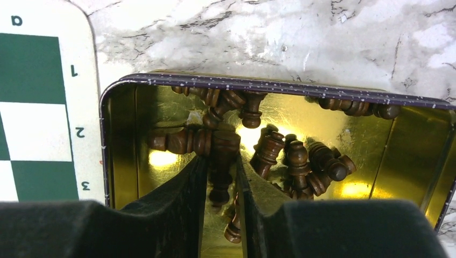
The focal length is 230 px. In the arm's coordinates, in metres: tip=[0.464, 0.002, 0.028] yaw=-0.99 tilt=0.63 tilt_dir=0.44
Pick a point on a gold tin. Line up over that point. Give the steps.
Gold tin: pixel (399, 149)
Spot straight below the gripper: (221, 159)
Offset right in the image ≈ 0.116 m
Offset up in the image ≈ 0.005 m
Image right, in the arm's axes = (cos(yaw), sin(yaw)) = (cos(-0.99), sin(-0.99)) = (0.549, -0.836)
Image up, in the arm's axes = (-sin(yaw), cos(yaw)) = (0.836, 0.549)
Move = offset right · image right + offset up · image up = 0.116 · (0.549, -0.836) + 0.005 · (0.836, 0.549) = (0.068, -0.094) m
New position = tip + move = (0.464, 0.002) + (0.068, -0.094) = (0.532, -0.092) m
Distance to move = √(0.068² + (-0.094)²) = 0.116 m
Already lined up (within 0.02 m)? 0.116 ≥ 0.02, so no
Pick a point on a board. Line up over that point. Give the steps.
Board: pixel (51, 166)
Spot straight below the gripper: (221, 159)
Offset right in the image ≈ -0.108 m
Offset up in the image ≈ -0.003 m
Image right, in the arm's axes = (cos(yaw), sin(yaw)) = (cos(-0.99), sin(-0.99)) = (0.549, -0.836)
Image up, in the arm's axes = (-sin(yaw), cos(yaw)) = (0.836, 0.549)
Move = offset right · image right + offset up · image up = -0.108 · (0.549, -0.836) + (-0.003) · (0.836, 0.549) = (-0.062, 0.089) m
New position = tip + move = (0.464, 0.002) + (-0.062, 0.089) = (0.402, 0.091) m
Distance to move = √((-0.062)² + 0.089²) = 0.108 m
Already lined up (within 0.02 m)? 0.108 ≥ 0.02, so no
